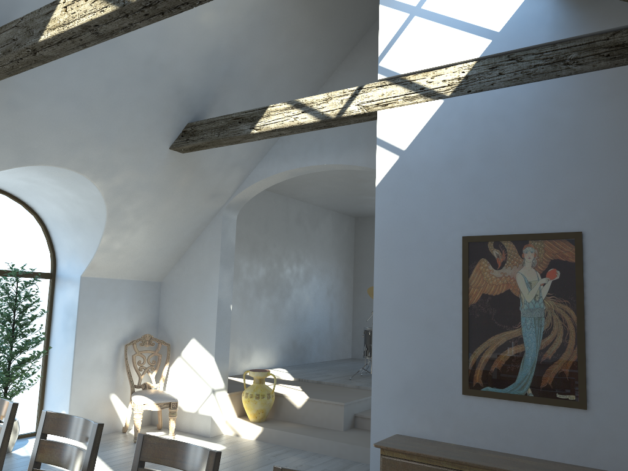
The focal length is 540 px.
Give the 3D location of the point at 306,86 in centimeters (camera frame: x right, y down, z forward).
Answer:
(-8, -163, 596)

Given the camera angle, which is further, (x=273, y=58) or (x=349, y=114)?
(x=273, y=58)

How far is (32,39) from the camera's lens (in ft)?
10.9

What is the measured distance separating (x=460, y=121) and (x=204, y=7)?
2356 mm

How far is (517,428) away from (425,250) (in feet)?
4.20

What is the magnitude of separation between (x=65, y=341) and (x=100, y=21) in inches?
170

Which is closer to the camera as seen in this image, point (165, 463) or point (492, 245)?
point (165, 463)

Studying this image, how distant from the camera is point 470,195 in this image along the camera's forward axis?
371 centimetres

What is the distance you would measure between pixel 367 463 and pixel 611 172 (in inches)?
147

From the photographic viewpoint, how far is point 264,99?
18.8 ft

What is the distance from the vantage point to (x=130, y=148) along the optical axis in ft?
17.1

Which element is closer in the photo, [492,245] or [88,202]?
[492,245]

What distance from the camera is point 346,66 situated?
595cm

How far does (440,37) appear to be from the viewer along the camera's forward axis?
13.1 feet

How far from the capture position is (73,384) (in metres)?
6.05

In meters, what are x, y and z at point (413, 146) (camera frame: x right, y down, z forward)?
(0.73, -0.65, 3.99)

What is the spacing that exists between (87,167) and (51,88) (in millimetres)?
939

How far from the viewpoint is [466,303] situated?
3626mm

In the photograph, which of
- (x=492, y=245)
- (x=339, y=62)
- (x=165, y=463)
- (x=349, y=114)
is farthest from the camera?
(x=339, y=62)

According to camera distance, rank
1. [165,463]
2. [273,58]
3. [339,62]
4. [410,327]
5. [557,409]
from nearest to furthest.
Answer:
[165,463] → [557,409] → [410,327] → [273,58] → [339,62]

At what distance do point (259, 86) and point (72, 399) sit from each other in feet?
13.1

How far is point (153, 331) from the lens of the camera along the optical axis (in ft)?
23.0

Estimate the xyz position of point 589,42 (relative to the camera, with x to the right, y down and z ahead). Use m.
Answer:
(1.74, -1.22, 3.43)
